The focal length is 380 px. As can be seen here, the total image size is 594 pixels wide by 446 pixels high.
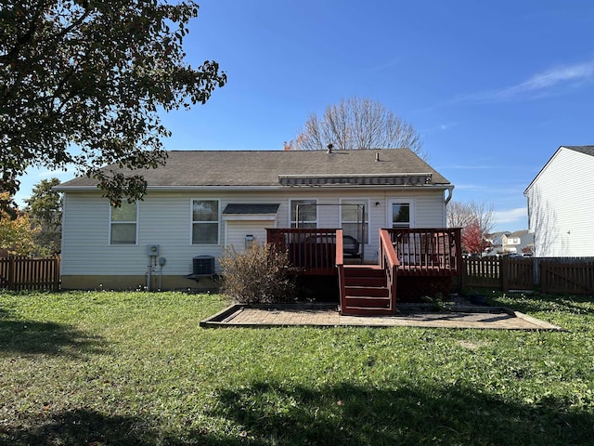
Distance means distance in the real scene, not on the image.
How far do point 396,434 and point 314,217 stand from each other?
382 inches

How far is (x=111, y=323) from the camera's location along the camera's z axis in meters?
7.13

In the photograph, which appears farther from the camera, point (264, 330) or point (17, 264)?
point (17, 264)

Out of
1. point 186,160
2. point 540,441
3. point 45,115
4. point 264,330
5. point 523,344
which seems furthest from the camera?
point 186,160

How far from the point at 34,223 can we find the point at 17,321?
2388cm

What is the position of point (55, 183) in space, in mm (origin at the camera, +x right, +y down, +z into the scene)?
(-16696, -2724, 26578)

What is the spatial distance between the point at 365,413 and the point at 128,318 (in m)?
5.91

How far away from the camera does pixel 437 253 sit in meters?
9.27

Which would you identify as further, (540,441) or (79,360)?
(79,360)

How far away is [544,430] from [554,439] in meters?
0.13

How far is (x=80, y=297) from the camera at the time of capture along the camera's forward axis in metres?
10.4

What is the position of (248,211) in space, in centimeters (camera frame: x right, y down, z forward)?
(-150, -36, 1183)

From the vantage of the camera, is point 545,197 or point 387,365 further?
point 545,197

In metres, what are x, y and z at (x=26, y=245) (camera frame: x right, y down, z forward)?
(-16.33, 1.37, 23.23)

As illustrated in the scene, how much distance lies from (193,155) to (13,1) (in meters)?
13.0

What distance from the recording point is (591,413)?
3.22 m

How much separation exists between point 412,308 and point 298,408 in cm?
602

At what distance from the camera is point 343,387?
3.74 meters

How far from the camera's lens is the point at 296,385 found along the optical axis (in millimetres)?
3789

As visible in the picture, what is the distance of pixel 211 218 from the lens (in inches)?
495

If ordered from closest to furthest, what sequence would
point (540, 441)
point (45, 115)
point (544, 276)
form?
point (540, 441)
point (45, 115)
point (544, 276)

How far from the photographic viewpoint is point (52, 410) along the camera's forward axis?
339 cm

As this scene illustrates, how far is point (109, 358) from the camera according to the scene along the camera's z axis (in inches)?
191
